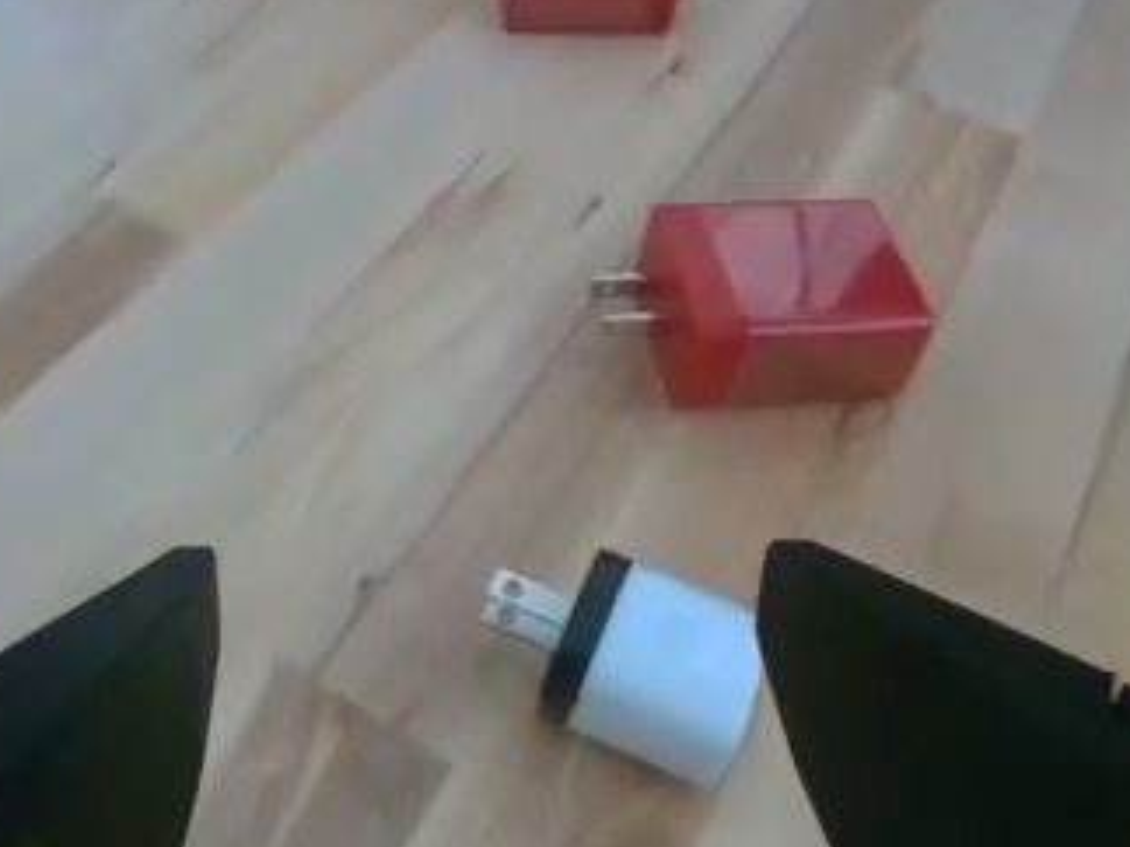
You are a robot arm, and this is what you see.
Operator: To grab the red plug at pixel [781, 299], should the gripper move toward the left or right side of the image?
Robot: Right.
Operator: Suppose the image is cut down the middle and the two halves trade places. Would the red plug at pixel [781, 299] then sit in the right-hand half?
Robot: No.
